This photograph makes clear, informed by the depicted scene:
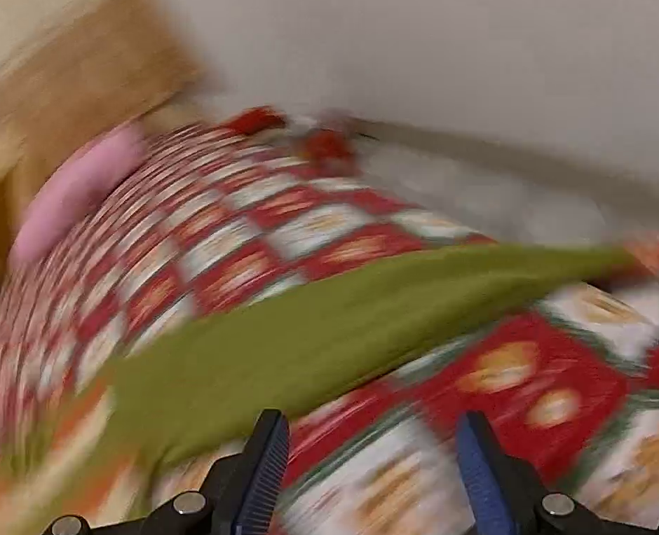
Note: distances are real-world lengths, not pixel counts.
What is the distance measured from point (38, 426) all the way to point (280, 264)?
0.388m

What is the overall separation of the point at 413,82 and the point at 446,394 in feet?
4.803

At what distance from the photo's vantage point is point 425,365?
0.806 feet

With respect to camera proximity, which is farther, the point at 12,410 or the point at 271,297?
the point at 12,410

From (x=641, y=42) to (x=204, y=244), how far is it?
0.932 meters

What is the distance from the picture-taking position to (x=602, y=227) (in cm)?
98.5

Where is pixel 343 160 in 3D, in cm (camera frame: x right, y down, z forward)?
(5.4, -46.6, 183.8)

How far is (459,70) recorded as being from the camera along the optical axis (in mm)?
1212

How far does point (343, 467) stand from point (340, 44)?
69.90 inches

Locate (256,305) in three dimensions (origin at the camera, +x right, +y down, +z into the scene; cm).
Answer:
(-6.3, 3.2, 36.6)

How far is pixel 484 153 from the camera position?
140.8 cm

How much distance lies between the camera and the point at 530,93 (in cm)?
103.9

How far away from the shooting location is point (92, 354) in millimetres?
477

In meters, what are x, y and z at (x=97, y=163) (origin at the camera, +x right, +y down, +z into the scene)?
(-0.713, -0.331, 1.159)

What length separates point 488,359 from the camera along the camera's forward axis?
229 millimetres

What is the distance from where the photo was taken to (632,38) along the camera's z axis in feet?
2.140

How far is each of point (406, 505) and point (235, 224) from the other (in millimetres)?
419

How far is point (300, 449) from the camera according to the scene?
0.763 ft

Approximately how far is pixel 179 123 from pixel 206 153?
2.737 ft

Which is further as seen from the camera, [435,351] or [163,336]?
[163,336]

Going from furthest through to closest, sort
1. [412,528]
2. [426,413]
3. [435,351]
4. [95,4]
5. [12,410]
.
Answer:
[95,4] > [12,410] > [435,351] > [426,413] > [412,528]

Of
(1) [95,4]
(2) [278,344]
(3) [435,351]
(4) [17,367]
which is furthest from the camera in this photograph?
(1) [95,4]

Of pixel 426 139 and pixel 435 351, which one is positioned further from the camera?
pixel 426 139
